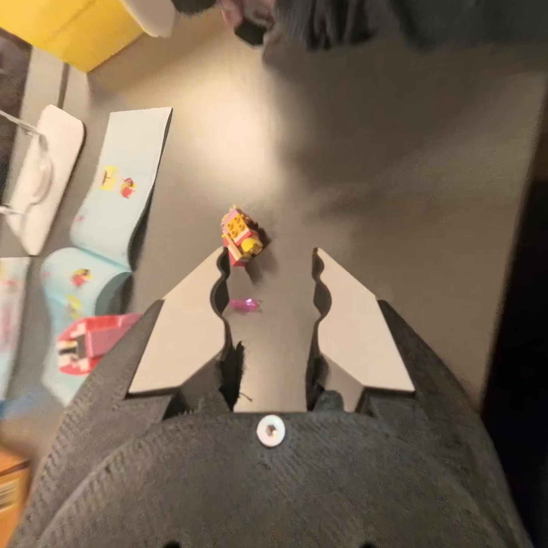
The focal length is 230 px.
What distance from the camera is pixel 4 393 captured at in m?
0.38

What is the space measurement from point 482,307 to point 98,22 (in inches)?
18.87

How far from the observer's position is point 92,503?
0.04 metres

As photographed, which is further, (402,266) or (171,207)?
(171,207)

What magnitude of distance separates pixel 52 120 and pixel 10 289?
0.29m

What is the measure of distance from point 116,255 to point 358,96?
0.947 feet

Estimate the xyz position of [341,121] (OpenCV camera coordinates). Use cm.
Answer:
(5.1, -11.6, 17.5)

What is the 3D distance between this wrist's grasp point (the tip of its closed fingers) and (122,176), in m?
0.26

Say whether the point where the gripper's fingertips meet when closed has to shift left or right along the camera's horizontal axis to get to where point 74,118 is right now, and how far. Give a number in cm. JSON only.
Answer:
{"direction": "left", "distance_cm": 30.2}

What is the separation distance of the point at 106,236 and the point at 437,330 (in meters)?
0.34

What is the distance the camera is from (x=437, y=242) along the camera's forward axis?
0.471ft

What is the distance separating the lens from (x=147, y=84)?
281 mm

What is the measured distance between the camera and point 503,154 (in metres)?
0.13

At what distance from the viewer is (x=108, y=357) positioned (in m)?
0.07

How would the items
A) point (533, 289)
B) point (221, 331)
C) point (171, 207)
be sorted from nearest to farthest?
1. point (221, 331)
2. point (533, 289)
3. point (171, 207)

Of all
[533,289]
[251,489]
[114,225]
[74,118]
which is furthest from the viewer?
[74,118]

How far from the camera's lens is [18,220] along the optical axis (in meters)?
0.41

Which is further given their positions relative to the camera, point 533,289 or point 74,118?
point 74,118

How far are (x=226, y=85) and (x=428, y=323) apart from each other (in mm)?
273

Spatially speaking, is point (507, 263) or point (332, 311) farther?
point (507, 263)

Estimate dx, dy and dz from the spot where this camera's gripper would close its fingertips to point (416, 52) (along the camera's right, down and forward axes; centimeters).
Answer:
(9.5, -13.4, 0.2)

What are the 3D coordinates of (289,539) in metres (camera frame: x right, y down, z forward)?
(0.002, 0.043, 0.037)

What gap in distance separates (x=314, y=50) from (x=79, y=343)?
0.908 ft

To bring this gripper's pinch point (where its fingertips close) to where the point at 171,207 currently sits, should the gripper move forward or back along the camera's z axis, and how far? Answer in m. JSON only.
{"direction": "forward", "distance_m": 0.097}

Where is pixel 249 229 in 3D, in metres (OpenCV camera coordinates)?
(-0.019, -0.036, 0.185)

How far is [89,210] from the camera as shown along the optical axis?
0.30 m

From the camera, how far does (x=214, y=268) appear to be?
0.366ft
